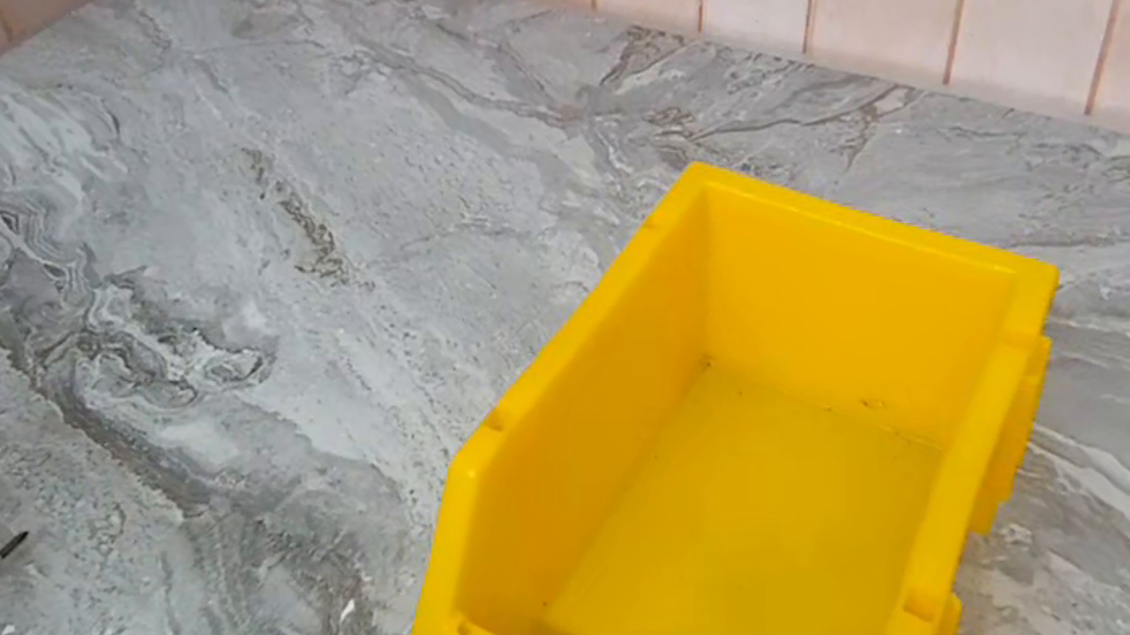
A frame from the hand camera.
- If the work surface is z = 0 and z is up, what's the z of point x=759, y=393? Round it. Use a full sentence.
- Point x=759, y=393 is 0 cm above the work surface.
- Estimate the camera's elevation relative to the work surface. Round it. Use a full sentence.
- The camera is 29 cm above the work surface.
